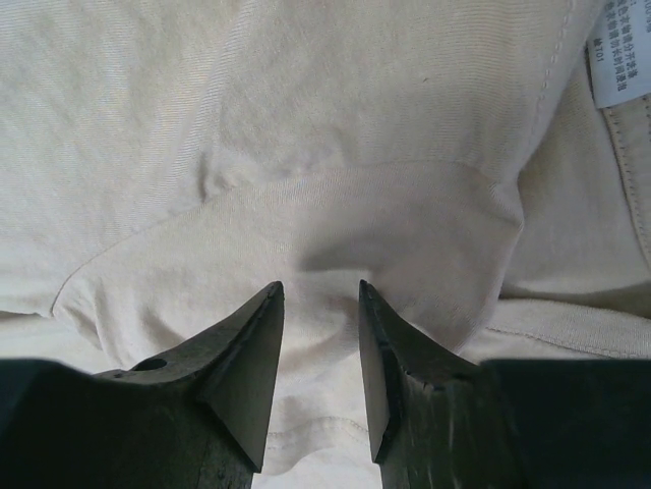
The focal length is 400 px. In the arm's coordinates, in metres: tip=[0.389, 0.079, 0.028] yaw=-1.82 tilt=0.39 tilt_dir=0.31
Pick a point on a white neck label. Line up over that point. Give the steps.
White neck label: pixel (620, 51)
Going straight down, the gripper lands at: (324, 279)
Gap right in the image: about 0.080 m
Gap up in the image: about 0.081 m
Image right, in the arm's axes = (cos(yaw), sin(yaw)) = (cos(-1.82), sin(-1.82)) = (-0.247, -0.969)
Image up, in the arm's axes = (-sin(yaw), cos(yaw)) = (0.969, -0.247)
Move = gap right * image right + gap up * image up = 0.080 * (-0.247, -0.969) + 0.081 * (0.969, -0.247) = (0.059, -0.098) m
New position = tip + move = (0.389, 0.079) + (0.059, -0.098) = (0.448, -0.019) m
Length of the move = sqrt(0.059^2 + (-0.098)^2) = 0.114 m
Already lined up (within 0.02 m)? 0.114 >= 0.02, so no
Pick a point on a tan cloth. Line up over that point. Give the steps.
Tan cloth: pixel (305, 122)
Going straight down, the gripper lands at: (324, 279)
Gap right in the image: about -0.007 m
Gap up in the image: about 0.058 m
Image right, in the arm's axes = (cos(yaw), sin(yaw)) = (cos(-1.82), sin(-1.82)) = (-0.247, -0.969)
Image up, in the arm's axes = (-sin(yaw), cos(yaw)) = (0.969, -0.247)
Move = gap right * image right + gap up * image up = -0.007 * (-0.247, -0.969) + 0.058 * (0.969, -0.247) = (0.058, -0.008) m
New position = tip + move = (0.389, 0.079) + (0.058, -0.008) = (0.447, 0.071) m
Length of the move = sqrt(0.058^2 + (-0.008)^2) = 0.059 m
Already lined up (within 0.02 m)? 0.059 >= 0.02, so no
